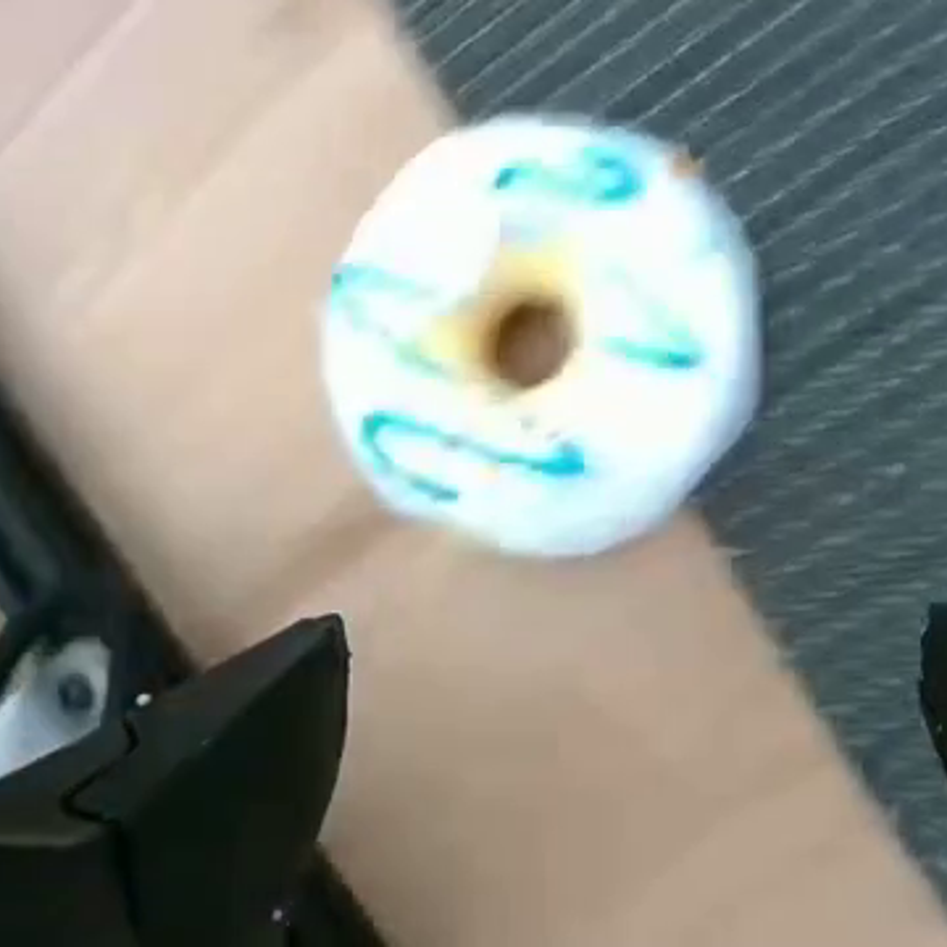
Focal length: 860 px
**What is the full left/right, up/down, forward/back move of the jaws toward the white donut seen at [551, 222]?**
1.0 centimeters to the left, 4.7 centimeters up, 6.6 centimeters forward

